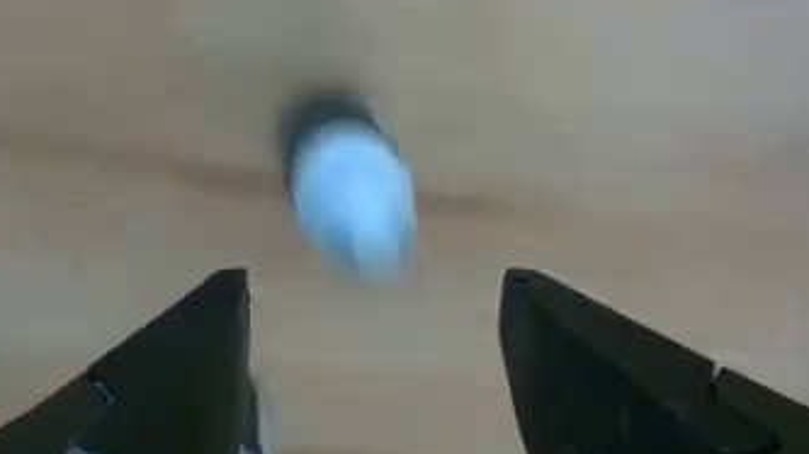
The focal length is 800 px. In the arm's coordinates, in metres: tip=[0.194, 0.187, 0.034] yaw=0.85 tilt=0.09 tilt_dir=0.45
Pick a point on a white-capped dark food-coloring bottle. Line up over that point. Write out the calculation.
White-capped dark food-coloring bottle: pixel (341, 188)
Going straight down, the gripper lands at: (386, 286)
Offset right in the image ≈ -0.006 m
Offset up in the image ≈ 0.015 m
Image right, in the arm's axes = (cos(yaw), sin(yaw)) = (cos(0.85), sin(0.85)) = (0.660, 0.751)
Image up, in the arm's axes = (-sin(yaw), cos(yaw)) = (-0.751, 0.660)
Move = offset right · image right + offset up · image up = -0.006 · (0.660, 0.751) + 0.015 · (-0.751, 0.660) = (-0.015, 0.005) m
New position = tip + move = (0.194, 0.187) + (-0.015, 0.005) = (0.179, 0.192) m
Length of the move = √((-0.015)² + 0.005²) = 0.016 m
Lined up already (within 0.02 m)? 0.016 < 0.02, so yes
